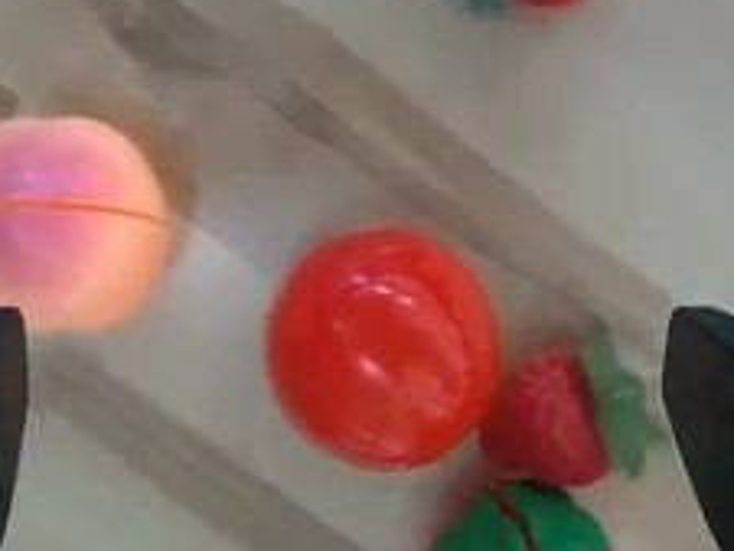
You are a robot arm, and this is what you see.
Comparing the point at <197, 523> with the point at <337, 308>, the object at greater depth is the point at <197, 523>.
The depth offset of the point at <340, 484> relative to the point at <716, 438> is 0.18 metres.
In the real scene, the point at <513, 539> and the point at <337, 308> are separated by 0.07 metres, point to point.
distance from the point at <575, 73> to the point at <716, 438> is roughly 0.17 metres
Measured from the camera, the point at <314, 115> is 0.26 metres away.
Looking through the camera, the point at <575, 73> is about 0.26 metres away.
The actual distance between the point at <197, 523> and the point at <340, 484> is close to 0.04 metres.
Relative to the camera, the point at <513, 539> sits at a depth of 0.25 metres.
